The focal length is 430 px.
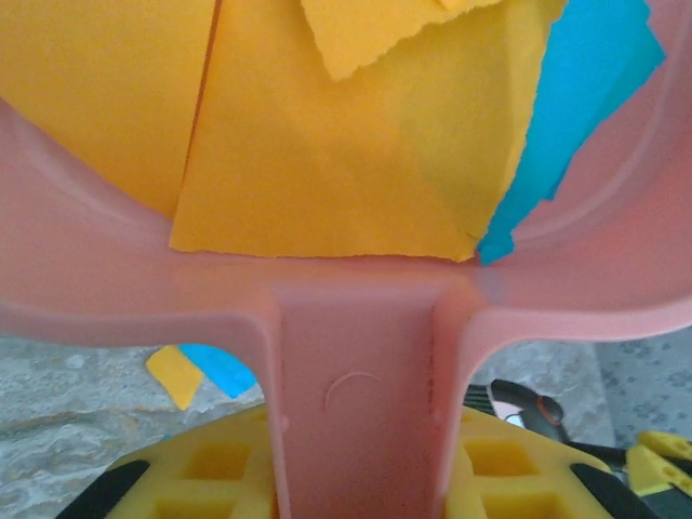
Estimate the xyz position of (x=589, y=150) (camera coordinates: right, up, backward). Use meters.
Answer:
(0.045, 0.021, -0.080)

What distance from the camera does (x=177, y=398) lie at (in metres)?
0.348

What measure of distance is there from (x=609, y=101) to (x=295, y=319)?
0.067m

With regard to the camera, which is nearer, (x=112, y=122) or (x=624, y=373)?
(x=112, y=122)

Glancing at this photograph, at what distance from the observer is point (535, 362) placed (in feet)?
2.078

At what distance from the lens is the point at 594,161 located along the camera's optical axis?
0.264 feet

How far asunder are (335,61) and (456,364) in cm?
4.7

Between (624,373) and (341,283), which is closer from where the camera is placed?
(341,283)

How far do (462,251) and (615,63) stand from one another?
0.138 feet

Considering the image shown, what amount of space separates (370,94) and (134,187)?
45 mm

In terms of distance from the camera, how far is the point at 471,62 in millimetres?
65

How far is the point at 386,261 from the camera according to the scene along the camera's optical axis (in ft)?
0.232

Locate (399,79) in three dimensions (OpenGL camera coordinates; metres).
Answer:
(0.008, 0.028, -0.066)

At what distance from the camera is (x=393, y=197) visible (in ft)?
0.235

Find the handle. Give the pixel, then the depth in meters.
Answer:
(361, 368), 0.059 meters

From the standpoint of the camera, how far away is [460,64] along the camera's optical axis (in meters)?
0.066

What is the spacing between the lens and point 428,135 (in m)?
0.069

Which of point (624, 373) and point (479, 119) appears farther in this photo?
point (624, 373)
